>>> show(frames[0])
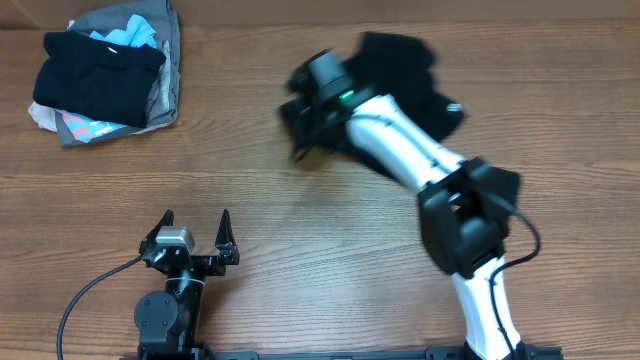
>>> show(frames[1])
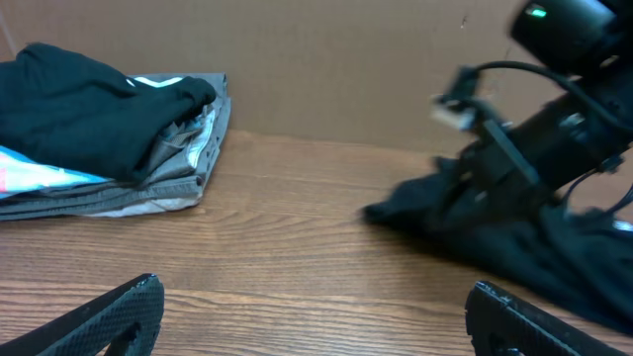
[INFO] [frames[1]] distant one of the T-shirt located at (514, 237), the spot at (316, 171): the spot at (316, 171)
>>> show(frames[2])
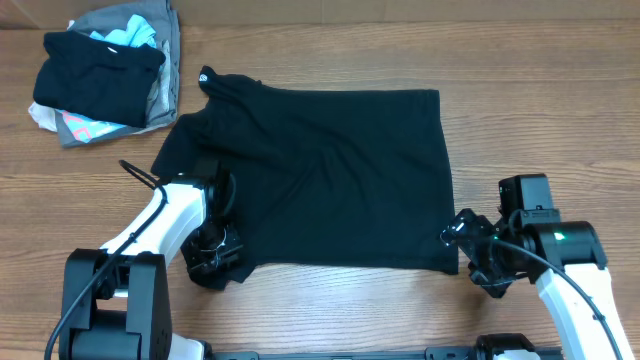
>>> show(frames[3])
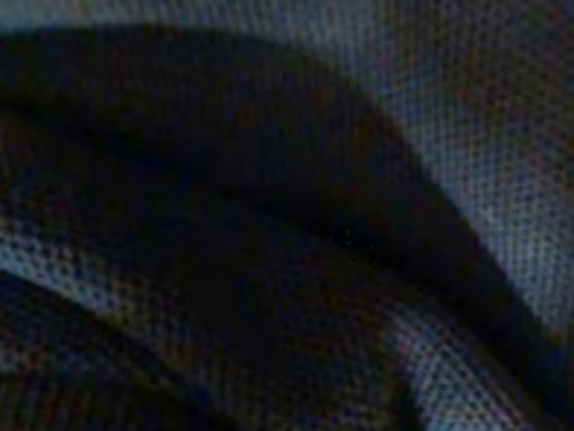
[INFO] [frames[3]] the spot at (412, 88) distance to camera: 8 cm
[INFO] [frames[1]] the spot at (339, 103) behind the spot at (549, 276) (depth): 24 cm
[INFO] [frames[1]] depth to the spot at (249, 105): 58 cm
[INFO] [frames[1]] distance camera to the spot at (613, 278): 33 cm
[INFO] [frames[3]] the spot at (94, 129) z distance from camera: 9 cm
